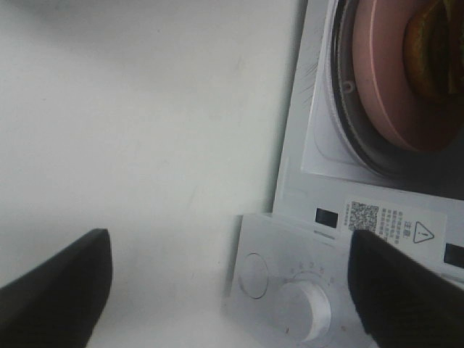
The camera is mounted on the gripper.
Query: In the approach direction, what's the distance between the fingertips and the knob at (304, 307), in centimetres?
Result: Roughly 8.6 cm
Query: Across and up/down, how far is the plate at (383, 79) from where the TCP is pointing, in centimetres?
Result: 15.7 cm to the right / 1.8 cm up
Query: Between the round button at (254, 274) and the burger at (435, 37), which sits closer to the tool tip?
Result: The round button
